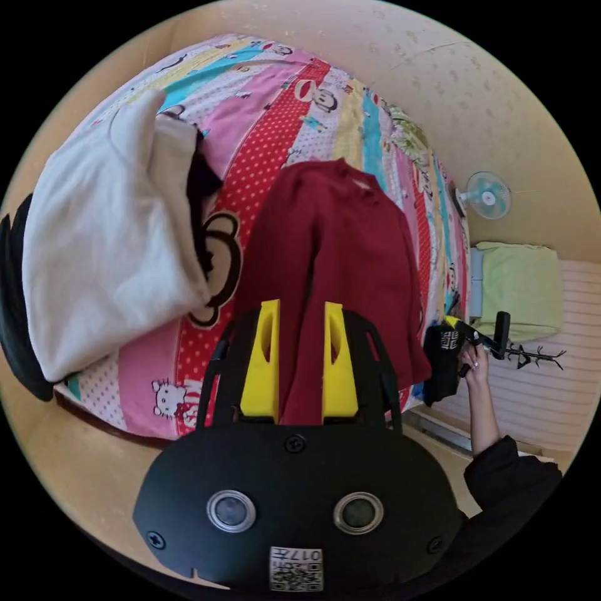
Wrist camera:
> Camera distance of pixel (x=405, y=240) (inches)?
The camera is 20.1 inches from pixel (x=405, y=240).
> Camera distance of pixel (x=211, y=216) (inches)?
The camera is 10.8 inches from pixel (x=211, y=216).
> Camera distance of pixel (x=319, y=213) (inches)?
The camera is 13.9 inches from pixel (x=319, y=213).
> Camera distance of pixel (x=255, y=203) (inches)?
The camera is 12.0 inches from pixel (x=255, y=203).
> Camera distance of pixel (x=289, y=291) (inches)?
The camera is 13.2 inches from pixel (x=289, y=291).
> Camera distance of pixel (x=201, y=335) (inches)?
The camera is 10.9 inches from pixel (x=201, y=335).
> From the camera, how far is pixel (x=234, y=276) (inches)?
The depth is 11.8 inches.
